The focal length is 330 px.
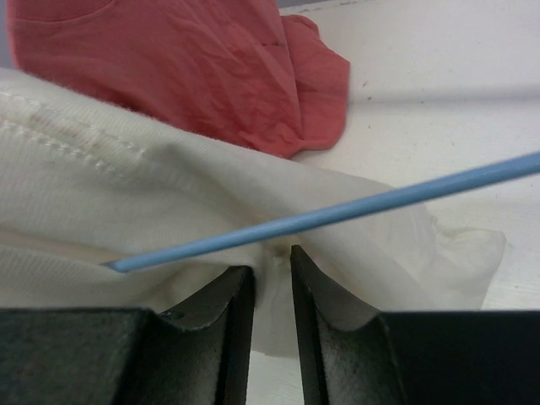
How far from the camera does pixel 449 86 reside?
43.0 centimetres

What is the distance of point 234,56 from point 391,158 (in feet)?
0.754

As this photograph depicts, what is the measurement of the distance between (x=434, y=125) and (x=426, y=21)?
0.178 m

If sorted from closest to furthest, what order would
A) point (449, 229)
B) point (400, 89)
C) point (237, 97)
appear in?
point (449, 229), point (237, 97), point (400, 89)

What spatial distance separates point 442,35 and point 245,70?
0.288m

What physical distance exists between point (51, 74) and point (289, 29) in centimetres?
36.6

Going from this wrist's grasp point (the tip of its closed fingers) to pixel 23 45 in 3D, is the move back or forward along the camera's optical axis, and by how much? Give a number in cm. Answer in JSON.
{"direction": "forward", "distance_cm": 7.4}

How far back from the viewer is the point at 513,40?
418mm

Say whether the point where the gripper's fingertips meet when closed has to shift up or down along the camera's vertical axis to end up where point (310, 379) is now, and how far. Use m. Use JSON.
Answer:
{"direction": "down", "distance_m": 0.031}

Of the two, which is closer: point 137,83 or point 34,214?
point 34,214

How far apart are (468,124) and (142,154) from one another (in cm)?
41.6

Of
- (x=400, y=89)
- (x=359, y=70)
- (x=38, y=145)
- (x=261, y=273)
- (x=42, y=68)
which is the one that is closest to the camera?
(x=38, y=145)

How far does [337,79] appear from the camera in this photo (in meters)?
0.478

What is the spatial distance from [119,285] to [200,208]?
3.9cm

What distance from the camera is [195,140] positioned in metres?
0.121

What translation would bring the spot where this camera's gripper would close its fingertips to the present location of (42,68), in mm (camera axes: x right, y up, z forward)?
(-166, 117, 85)

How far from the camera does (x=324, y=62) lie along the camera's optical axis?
48.9 cm

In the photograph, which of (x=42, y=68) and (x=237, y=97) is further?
(x=237, y=97)

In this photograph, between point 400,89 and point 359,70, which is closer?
point 400,89

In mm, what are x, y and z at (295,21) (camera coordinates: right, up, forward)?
(30, 294, 520)

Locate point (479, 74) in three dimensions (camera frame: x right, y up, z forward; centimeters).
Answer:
(26.0, 17.0, 41.9)

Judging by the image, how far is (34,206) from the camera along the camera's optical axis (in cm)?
9.6

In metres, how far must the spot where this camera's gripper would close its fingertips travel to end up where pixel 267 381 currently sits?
0.302

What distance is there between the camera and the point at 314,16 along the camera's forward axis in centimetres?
57.1

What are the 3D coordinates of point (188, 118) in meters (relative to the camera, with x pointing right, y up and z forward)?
(-0.100, 0.101, 0.375)

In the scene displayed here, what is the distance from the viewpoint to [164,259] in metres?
0.108

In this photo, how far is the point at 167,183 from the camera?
117 mm
